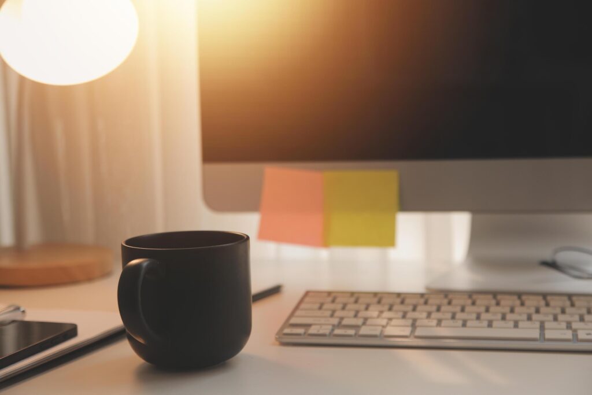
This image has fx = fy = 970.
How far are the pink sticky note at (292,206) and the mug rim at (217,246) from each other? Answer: The Euclidean distance from the pink sticky note at (292,206) to the mug rim at (217,246) measures 11.2 in.
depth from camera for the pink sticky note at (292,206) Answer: The depth of the pink sticky note at (292,206) is 37.5 in.
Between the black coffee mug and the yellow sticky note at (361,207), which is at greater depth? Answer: Comparing the black coffee mug with the yellow sticky note at (361,207), the object at greater depth is the yellow sticky note.
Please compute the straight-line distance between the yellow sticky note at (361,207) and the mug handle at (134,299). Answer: The mug handle at (134,299) lies at a distance from the yellow sticky note at (361,207) of about 13.6 in.
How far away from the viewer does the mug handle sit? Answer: The distance from the camera to the mug handle is 25.5 in.
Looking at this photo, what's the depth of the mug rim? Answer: The estimated depth of the mug rim from the camera is 26.4 in.
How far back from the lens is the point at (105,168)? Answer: The point at (105,168) is at a depth of 47.7 in.
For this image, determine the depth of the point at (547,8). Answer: The point at (547,8) sits 34.8 in from the camera.
